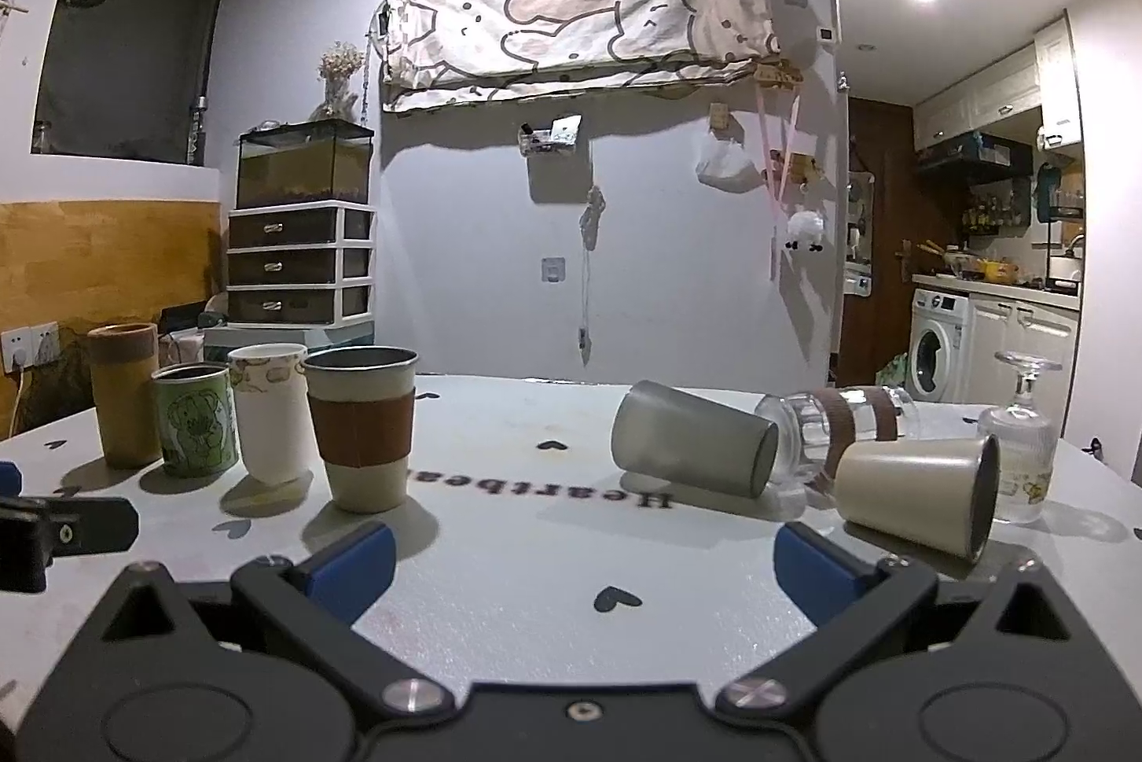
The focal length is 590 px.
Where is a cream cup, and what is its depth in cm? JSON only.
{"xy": [919, 494], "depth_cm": 29.5}
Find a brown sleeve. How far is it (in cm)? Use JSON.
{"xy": [361, 437], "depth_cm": 33.6}
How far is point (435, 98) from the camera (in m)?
1.19
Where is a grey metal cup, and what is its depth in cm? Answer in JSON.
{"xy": [692, 437], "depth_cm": 40.0}
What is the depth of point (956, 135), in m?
2.32
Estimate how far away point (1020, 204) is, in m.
2.28
